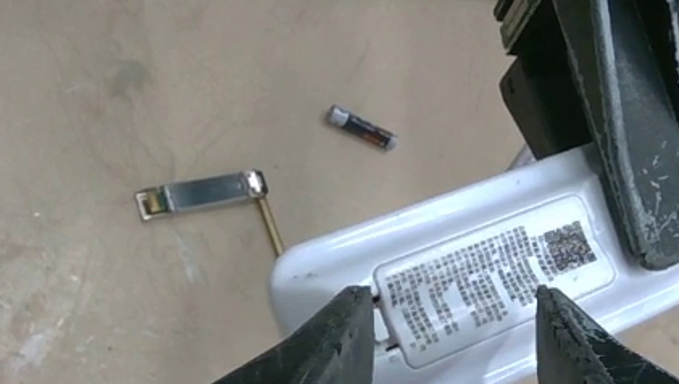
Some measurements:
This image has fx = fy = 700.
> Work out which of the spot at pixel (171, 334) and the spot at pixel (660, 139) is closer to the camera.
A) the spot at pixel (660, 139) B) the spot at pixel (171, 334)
A
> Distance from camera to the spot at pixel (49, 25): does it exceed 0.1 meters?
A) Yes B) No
A
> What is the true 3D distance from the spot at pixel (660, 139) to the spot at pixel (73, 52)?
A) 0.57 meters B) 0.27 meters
B
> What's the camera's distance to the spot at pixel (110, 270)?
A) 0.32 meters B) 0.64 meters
A
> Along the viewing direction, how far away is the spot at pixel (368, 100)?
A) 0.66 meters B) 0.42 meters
B
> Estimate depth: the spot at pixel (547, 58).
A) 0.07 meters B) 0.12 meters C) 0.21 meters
C
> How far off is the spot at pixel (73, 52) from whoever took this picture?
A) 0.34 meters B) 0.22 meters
A
